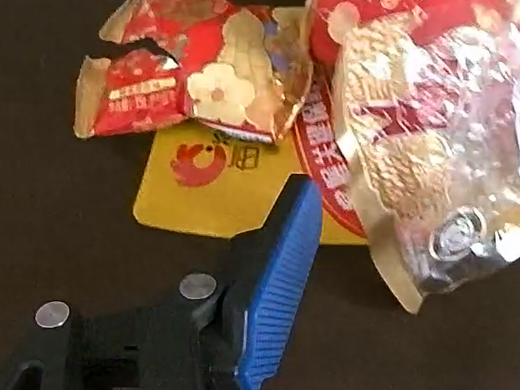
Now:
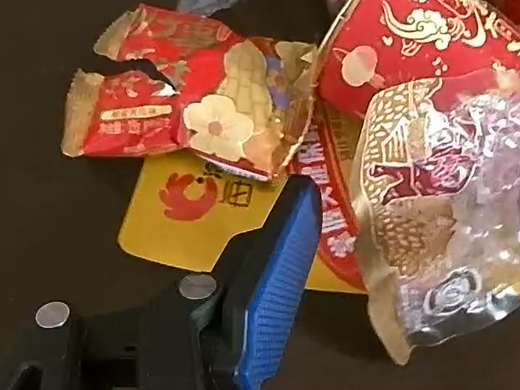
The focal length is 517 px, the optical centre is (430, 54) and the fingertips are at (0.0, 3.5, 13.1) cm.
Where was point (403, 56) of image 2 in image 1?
[383, 9]
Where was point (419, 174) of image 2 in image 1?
[405, 111]
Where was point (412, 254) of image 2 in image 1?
[409, 195]
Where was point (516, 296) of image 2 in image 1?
out of view
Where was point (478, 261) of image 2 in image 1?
[480, 200]
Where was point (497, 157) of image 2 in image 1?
[485, 92]
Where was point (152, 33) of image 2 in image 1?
[153, 13]
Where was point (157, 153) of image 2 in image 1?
[165, 125]
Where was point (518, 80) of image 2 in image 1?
[500, 19]
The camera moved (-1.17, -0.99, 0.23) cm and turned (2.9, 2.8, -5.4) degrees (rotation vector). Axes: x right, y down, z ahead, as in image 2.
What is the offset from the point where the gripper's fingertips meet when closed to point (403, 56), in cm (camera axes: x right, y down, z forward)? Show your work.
In image 1: (383, 9)
Lens distortion: small
Corrected for the turn = (383, 9) rotated by (-2.9, -2.8, 5.4) degrees = (361, 30)
Parallax in x = 361 − 403 = -42 px
Pixels from centre = 361 − 430 = -69 px
Depth = (focal length × move right − pixels from centre × move ahead) / parallax = (517 × (-1.17) − (-69) × 0.23) / (-42) = (-604.89 − (-15.87)) / (-42) = -589.02 / (-42) = 14.0 cm
Right of the camera = (x − centre x) × depth / focal length = (403 − 430) × 14.0 / 517 = -0.7 cm
Down from the camera = (y − centre y) × depth / focal length = (56 − 54) × 14.0 / 517 = 0.1 cm
From the fingertips = (right, down, depth) − fingertips = (-0.7, 0.1, 14.0) − (0.0, 3.5, 13.1) = (-0.7, -3.4, 0.9) cm
Is that point where the fingertips would close? no
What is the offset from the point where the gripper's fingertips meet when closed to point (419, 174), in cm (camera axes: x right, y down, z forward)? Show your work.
In image 1: (405, 111)
Lens distortion: small
Corrected for the turn = (405, 111) rotated by (-2.9, -2.8, 5.4) degrees = (373, 134)
Parallax in x = 373 − 419 = -46 px
Pixels from centre = 373 − 430 = -57 px
Depth = (focal length × move right − pixels from centre × move ahead) / parallax = (517 × (-1.17) − (-57) × 0.23) / (-46) = (-604.89 − (-13.11)) / (-46) = -591.78 / (-46) = 12.9 cm
Right of the camera = (x − centre x) × depth / focal length = (419 − 430) × 12.9 / 517 = -0.3 cm
Down from the camera = (y − centre y) × depth / focal length = (174 − 54) × 12.9 / 517 = 3.0 cm
From the fingertips = (right, down, depth) − fingertips = (-0.3, 3.0, 12.9) − (0.0, 3.5, 13.1) = (-0.3, -0.5, -0.2) cm
Is that point where the fingertips would close? yes
